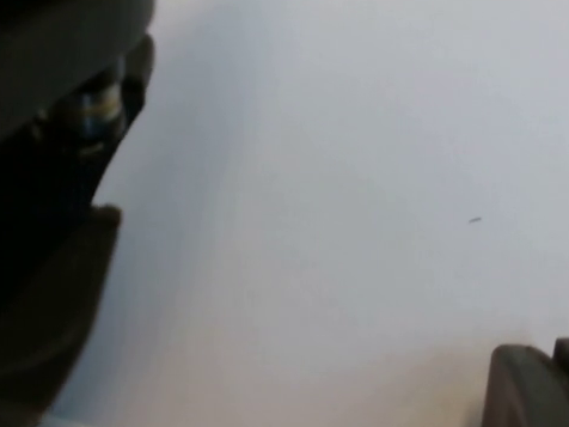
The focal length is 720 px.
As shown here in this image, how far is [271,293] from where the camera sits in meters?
0.151

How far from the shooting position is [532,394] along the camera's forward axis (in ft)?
0.312

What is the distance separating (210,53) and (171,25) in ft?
0.042

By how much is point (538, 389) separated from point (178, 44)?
0.396 feet

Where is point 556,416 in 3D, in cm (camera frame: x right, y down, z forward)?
(3.3, 2.5, 8.9)

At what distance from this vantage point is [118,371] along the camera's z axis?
5.75 inches

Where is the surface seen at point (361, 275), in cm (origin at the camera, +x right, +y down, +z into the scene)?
(1.6, 1.3, 15.0)

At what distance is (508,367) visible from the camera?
0.344 ft

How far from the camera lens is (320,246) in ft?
0.503

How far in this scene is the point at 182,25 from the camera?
18.1 centimetres

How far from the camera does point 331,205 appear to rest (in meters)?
0.156

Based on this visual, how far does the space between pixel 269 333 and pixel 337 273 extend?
1.9cm

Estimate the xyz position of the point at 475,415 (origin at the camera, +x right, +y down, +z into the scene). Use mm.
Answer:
(36, 39, 139)

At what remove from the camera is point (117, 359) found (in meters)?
0.147

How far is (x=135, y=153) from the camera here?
6.68 inches

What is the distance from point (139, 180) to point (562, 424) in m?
0.109
